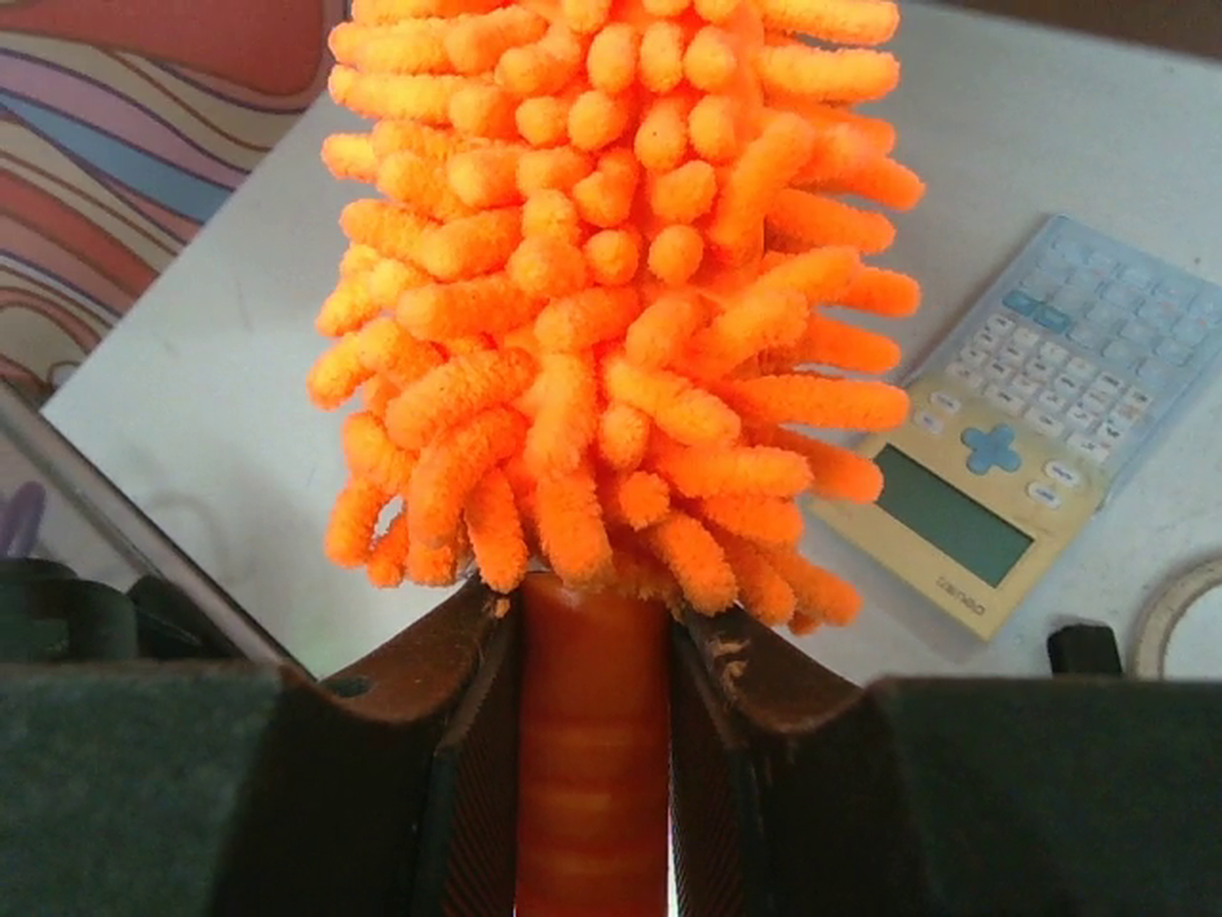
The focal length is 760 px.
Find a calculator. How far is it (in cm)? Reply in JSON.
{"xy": [1093, 339], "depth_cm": 27.9}
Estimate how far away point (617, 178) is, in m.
0.102
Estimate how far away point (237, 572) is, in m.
0.356
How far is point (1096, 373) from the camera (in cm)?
27.4
